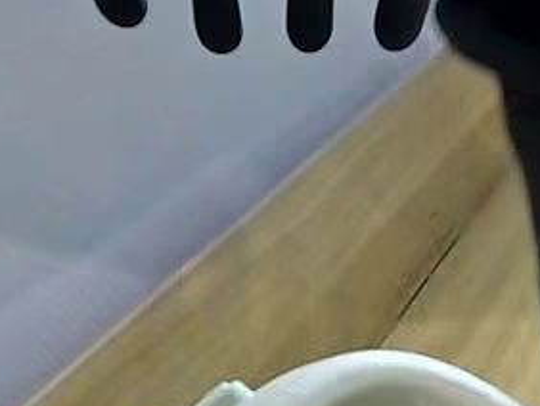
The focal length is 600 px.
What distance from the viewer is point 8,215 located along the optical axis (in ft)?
1.593

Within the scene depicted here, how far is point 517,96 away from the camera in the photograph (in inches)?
2.72

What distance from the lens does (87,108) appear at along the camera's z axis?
1.677 feet

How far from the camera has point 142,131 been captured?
54.9 cm

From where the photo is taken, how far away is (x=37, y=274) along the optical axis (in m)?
0.510
